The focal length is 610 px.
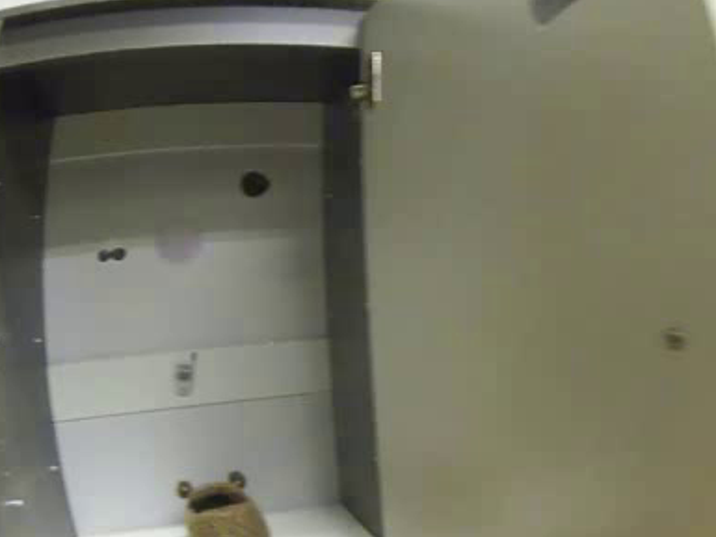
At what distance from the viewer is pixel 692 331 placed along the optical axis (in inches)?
7.72

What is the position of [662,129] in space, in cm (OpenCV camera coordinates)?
(11.4, -7.1, 21.8)

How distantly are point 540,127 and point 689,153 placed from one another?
101 mm

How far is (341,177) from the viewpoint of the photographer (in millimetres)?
725

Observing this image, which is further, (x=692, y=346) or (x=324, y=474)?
(x=324, y=474)

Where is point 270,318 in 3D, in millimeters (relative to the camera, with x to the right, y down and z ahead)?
(-107, 67, 745)

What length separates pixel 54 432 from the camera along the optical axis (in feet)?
2.099

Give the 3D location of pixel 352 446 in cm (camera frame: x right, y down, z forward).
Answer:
(-0.9, 22.4, 64.8)

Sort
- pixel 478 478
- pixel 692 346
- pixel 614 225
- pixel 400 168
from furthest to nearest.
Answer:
pixel 400 168 → pixel 478 478 → pixel 614 225 → pixel 692 346

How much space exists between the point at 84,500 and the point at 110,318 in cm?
24.9

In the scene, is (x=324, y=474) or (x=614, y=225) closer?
(x=614, y=225)

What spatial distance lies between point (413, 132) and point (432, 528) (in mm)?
330

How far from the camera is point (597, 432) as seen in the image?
240 millimetres

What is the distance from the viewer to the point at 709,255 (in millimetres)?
192

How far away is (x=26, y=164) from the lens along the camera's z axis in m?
0.621

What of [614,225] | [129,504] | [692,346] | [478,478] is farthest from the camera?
[129,504]

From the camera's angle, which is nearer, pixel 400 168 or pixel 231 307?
pixel 400 168

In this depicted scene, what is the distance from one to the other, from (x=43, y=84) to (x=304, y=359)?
500mm

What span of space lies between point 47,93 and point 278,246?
37.2cm

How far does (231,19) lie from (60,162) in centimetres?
31.2

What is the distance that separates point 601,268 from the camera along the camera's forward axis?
248mm

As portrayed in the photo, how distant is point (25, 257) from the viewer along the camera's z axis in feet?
2.027

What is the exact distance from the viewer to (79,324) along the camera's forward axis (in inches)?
26.93
